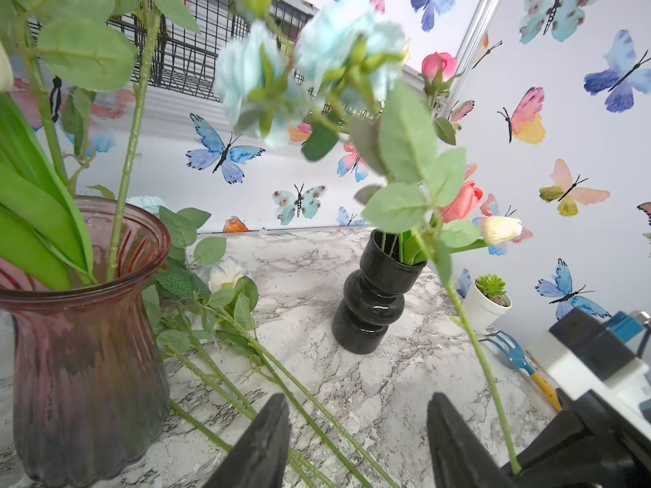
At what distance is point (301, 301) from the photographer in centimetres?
50.8

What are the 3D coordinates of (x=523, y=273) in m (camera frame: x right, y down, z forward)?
(0.503, 0.070, 0.641)

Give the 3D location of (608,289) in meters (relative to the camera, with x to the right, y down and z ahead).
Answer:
(0.601, 0.089, 0.516)

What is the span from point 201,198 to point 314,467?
1.535 feet

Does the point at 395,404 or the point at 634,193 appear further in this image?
the point at 634,193

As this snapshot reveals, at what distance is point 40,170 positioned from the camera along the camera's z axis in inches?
6.86

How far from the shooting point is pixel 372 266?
376 millimetres

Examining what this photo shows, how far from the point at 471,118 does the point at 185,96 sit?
678 mm

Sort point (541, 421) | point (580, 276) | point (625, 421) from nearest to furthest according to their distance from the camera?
1. point (625, 421)
2. point (541, 421)
3. point (580, 276)

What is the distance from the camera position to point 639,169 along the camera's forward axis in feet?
1.545

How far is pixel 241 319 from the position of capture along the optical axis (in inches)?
15.12

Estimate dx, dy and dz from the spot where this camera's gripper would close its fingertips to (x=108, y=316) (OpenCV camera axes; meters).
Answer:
(-0.148, -0.008, 0.097)

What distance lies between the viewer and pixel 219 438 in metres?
0.304

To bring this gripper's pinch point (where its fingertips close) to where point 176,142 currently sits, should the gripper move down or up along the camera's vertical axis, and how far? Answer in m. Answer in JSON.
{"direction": "up", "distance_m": 0.211}

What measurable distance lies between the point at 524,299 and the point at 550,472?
1.942ft

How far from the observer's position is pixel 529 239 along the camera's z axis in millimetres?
627

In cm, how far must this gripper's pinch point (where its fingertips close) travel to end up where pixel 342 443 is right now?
30.2

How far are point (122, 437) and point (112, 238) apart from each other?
0.503ft

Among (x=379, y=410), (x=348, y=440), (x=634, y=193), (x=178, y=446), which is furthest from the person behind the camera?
(x=634, y=193)

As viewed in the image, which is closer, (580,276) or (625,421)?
(625,421)

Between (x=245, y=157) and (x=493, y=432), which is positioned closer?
(x=493, y=432)

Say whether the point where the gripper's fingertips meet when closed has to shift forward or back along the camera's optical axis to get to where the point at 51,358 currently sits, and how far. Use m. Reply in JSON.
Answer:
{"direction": "forward", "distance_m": 0.095}

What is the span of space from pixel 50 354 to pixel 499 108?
0.868m

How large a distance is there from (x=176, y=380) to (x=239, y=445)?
33.0 centimetres

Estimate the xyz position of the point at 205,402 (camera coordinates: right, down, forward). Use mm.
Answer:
(-138, 174, 334)

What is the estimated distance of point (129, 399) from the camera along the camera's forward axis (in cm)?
23.1

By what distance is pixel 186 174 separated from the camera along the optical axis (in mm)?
525
